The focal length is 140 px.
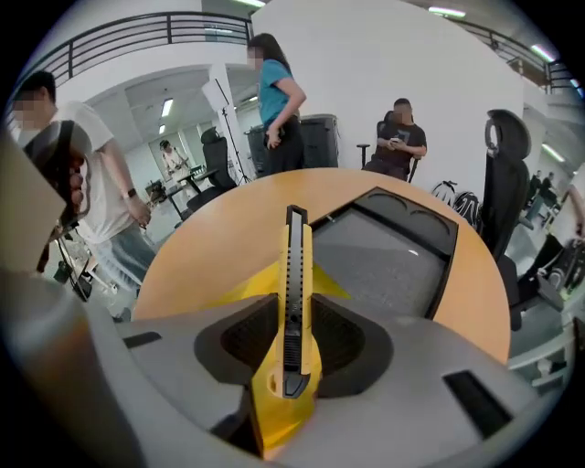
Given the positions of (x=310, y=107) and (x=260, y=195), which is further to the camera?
(x=310, y=107)

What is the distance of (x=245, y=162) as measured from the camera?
2.36 meters

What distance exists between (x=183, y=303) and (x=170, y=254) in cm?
20.0

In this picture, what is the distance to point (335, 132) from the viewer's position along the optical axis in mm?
1524

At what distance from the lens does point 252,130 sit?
187.6 centimetres

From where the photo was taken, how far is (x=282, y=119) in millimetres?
668

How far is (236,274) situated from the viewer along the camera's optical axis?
26.7 cm

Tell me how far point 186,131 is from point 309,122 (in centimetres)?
752.6

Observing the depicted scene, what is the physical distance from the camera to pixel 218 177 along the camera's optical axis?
1.38 m

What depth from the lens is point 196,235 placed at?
15.26 inches

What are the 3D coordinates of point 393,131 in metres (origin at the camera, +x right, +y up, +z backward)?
(1.108, 1.103, -1.123)

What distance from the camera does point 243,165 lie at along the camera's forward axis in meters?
2.32

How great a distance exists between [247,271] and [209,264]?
0.339ft

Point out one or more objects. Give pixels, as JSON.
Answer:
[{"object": "yellow utility knife", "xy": [295, 273]}]

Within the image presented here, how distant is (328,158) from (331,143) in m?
0.19

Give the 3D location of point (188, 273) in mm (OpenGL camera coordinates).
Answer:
(-248, -102, -275)

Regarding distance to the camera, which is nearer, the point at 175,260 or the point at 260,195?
the point at 175,260
